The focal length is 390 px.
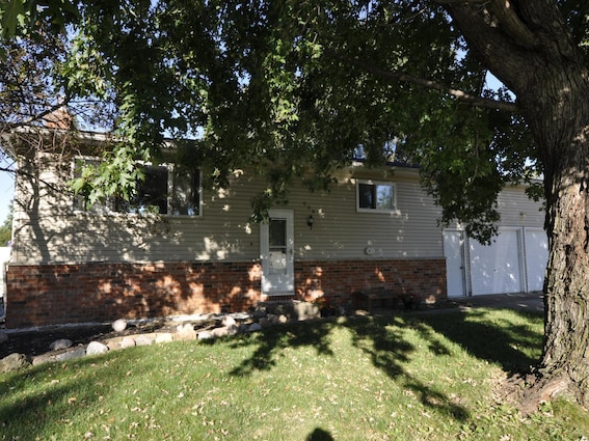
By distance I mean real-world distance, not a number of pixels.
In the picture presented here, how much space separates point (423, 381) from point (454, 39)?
5.29m

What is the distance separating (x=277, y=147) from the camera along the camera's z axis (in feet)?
23.9

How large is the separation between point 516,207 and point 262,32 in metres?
11.6

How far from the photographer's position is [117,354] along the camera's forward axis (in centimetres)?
555

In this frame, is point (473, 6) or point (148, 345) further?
point (148, 345)

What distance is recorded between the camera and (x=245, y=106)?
579cm

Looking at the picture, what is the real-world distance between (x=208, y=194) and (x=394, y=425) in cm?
679

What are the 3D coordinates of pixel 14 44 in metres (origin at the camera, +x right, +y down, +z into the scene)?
(-4.48, -2.82, 6.18)

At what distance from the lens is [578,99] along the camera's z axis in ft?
12.7

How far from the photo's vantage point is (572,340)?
12.4 ft

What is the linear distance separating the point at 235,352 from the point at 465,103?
456 cm

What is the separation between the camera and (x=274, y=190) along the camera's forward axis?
777cm

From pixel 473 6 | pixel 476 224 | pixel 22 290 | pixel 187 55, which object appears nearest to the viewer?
pixel 473 6

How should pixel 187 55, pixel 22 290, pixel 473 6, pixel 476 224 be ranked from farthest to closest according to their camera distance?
pixel 476 224 → pixel 22 290 → pixel 187 55 → pixel 473 6

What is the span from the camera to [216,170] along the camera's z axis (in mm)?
7605

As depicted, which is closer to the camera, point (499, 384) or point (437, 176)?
point (499, 384)

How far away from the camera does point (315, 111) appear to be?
272 inches

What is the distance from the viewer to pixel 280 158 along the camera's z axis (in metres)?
7.39

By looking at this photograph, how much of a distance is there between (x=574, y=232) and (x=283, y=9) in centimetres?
378

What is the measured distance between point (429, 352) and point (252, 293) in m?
4.84

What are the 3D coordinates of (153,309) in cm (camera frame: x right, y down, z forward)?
(-309, 195, 853)

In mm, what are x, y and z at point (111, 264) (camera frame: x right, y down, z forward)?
(-3892, 928, 8286)

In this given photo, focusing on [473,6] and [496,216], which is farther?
[496,216]
